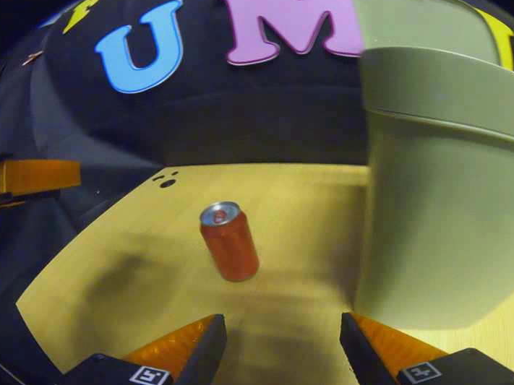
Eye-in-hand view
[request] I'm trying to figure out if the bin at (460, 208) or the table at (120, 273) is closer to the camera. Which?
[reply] the bin
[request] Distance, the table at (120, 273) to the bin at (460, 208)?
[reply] 496 millimetres
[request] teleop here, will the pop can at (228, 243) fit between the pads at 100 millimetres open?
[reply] yes
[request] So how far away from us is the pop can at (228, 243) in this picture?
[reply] 280 millimetres
